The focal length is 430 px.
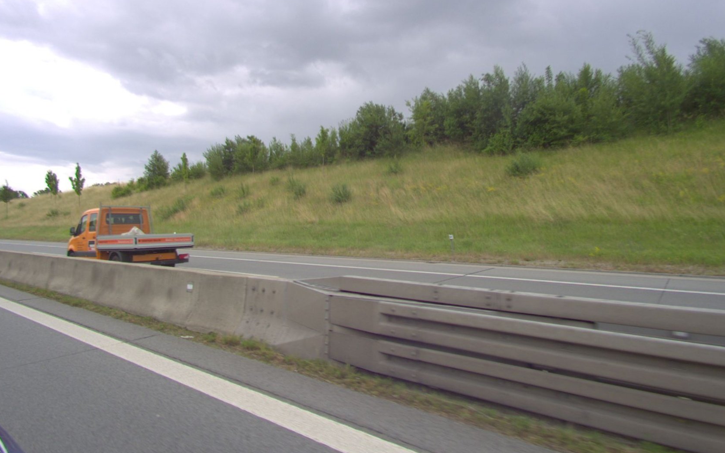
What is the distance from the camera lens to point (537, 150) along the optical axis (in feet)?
98.3

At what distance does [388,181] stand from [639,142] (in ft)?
52.3

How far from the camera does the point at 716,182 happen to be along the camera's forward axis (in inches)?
754

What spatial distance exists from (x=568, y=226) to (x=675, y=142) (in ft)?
36.0

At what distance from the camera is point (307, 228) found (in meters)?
28.3

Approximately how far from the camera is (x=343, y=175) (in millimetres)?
39613

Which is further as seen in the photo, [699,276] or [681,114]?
[681,114]

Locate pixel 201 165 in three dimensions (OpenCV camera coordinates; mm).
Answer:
(-22883, -8394, 60085)

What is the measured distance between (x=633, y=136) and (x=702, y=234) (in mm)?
13062

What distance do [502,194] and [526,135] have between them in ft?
28.2

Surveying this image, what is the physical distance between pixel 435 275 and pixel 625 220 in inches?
385

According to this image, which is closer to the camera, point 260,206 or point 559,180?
point 559,180

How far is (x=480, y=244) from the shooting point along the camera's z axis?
20.1 m

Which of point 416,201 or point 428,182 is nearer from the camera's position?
point 416,201

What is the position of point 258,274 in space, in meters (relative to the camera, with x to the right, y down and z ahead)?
(-3.48, 1.58, 14.39)

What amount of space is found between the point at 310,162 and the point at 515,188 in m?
26.5

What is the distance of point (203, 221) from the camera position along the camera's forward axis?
45.7ft

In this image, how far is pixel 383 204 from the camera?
28.4m

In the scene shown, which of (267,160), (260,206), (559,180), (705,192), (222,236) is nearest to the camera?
(222,236)

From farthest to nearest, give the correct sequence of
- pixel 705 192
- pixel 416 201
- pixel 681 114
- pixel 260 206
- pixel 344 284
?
pixel 260 206, pixel 681 114, pixel 416 201, pixel 705 192, pixel 344 284

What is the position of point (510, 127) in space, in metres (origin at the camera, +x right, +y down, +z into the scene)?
(10.55, -6.92, 31.52)

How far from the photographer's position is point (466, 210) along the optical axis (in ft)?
77.6

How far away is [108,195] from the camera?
227 ft
